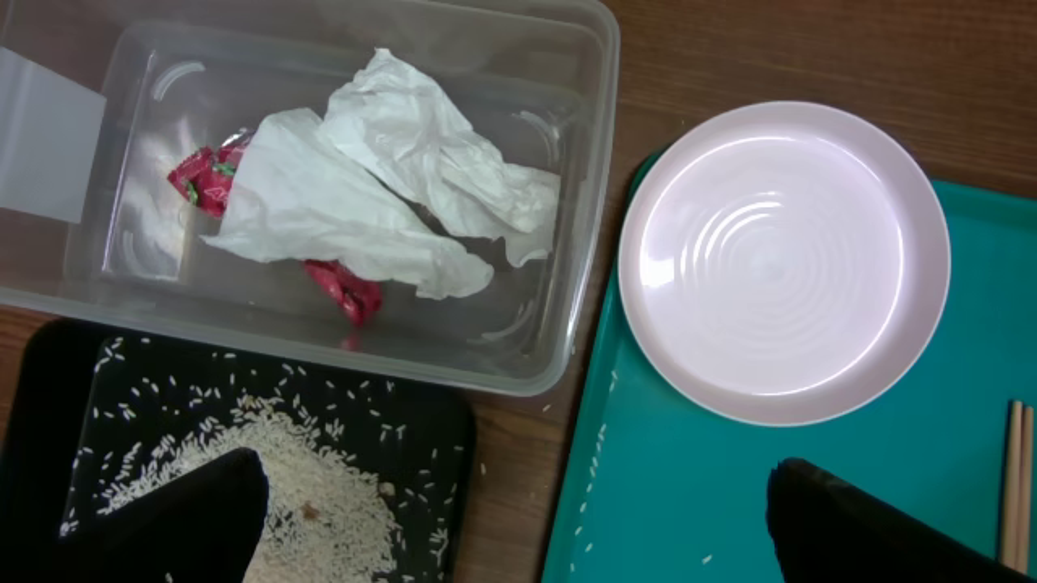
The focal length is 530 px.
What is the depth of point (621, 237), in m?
0.31
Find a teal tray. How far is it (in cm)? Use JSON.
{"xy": [668, 517], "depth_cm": 32.1}
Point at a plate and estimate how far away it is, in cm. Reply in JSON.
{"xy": [786, 243], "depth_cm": 32.2}
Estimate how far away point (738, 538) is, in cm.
31.8
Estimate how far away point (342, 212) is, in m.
0.30
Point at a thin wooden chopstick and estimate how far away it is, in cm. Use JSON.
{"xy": [1013, 459], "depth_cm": 31.1}
